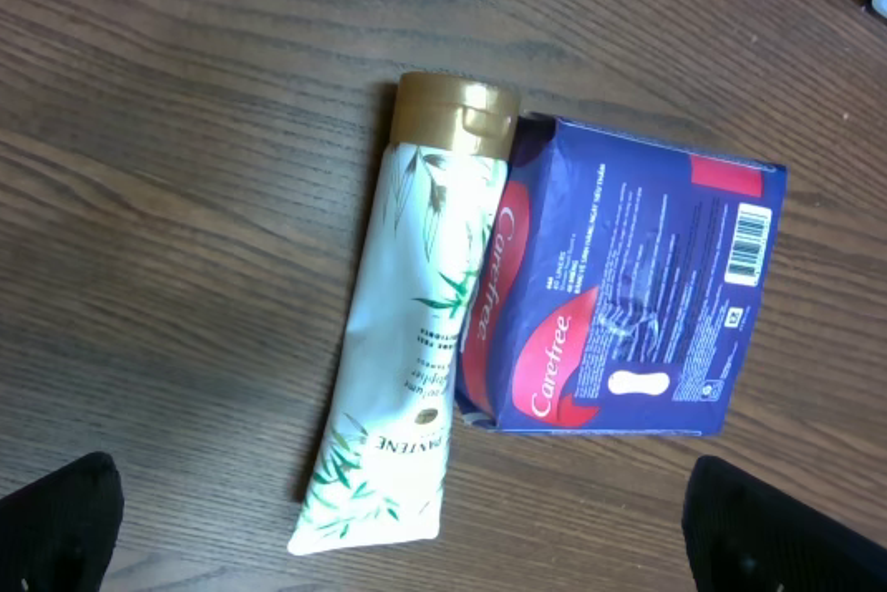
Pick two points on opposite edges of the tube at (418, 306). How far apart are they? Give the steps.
True size ~ 20.0 cm
Endpoints: (362, 544), (473, 81)
Size in pixels = sqrt((473 - 362)**2 + (544 - 81)**2) = 476 px
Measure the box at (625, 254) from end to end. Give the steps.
True size ~ 11.8 cm
Endpoints: (586, 434), (650, 141)
Size in pixels = sqrt((650 - 586)**2 + (434 - 141)**2) = 300 px
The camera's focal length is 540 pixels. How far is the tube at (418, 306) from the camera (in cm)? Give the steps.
Depth = focal length * true size / size in pixels = 540 * 20.0 / 476 = 22.7 cm
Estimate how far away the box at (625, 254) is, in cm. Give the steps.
Depth = focal length * true size / size in pixels = 540 * 11.8 / 300 = 21.2 cm
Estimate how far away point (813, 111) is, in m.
0.282
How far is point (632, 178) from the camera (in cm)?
20.0
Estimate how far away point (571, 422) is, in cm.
21.6
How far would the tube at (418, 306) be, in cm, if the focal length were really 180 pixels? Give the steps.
Depth = focal length * true size / size in pixels = 180 * 20.0 / 476 = 7.6 cm
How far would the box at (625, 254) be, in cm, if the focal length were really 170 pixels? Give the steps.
Depth = focal length * true size / size in pixels = 170 * 11.8 / 300 = 6.7 cm
